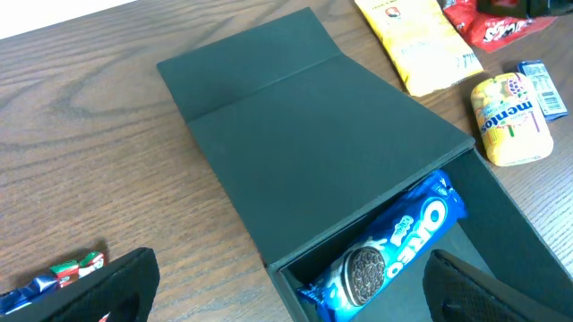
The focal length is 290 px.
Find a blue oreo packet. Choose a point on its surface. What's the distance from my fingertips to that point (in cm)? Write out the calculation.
Where the fingertips would meet: at (285, 264), depth: about 9.5 cm
Blue oreo packet: at (406, 228), depth: about 25.7 cm
Ahead = object depth - fingertip depth = 25.7 - 9.5 = 16.2 cm
Right of the fingertips: about 10.6 cm
Down from the fingertips: about 2.6 cm
Straight-line distance = sqrt(ahead^2 + right^2 + down^2) = sqrt(16.2^2 + 10.6^2 + 2.6^2) = 19.5 cm
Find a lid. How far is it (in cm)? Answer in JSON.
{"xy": [319, 141], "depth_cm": 26.1}
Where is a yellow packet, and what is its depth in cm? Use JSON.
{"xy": [432, 56], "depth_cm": 33.4}
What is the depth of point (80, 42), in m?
0.312
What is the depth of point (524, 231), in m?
0.237
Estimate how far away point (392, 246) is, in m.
0.249
